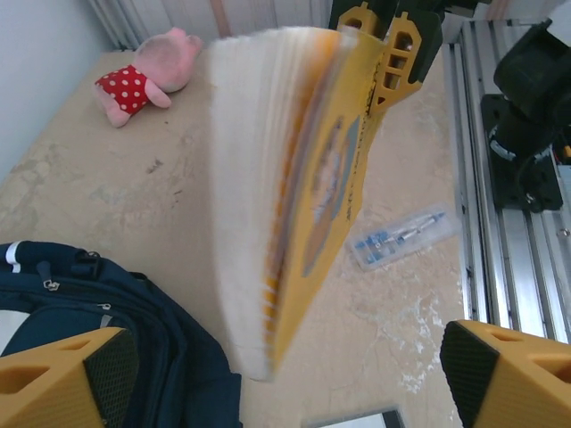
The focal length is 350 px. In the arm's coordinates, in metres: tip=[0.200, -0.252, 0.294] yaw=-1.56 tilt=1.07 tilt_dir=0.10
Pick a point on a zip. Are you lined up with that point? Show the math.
Zip: at (53, 285)
Where the gripper would land, going straight down: (332, 420)
Error right in the picture ≈ -0.303 m
Error up in the picture ≈ 0.126 m
Picture right, in the arm's axes = (cos(yaw), sin(yaw)) = (cos(-1.56), sin(-1.56)) = (0.011, -1.000)
Picture up, in the arm's axes = (-sin(yaw), cos(yaw)) = (1.000, 0.011)
Move = error right × picture right + error up × picture up = -0.303 × (0.011, -1.000) + 0.126 × (1.000, 0.011) = (0.123, 0.304) m
New position = tip + move = (0.200, -0.252) + (0.123, 0.304) = (0.323, 0.052) m
Distance to move = √(0.123² + 0.304²) = 0.328 m
Lined up (within 0.02 m)? 0.328 ≥ 0.02, so no
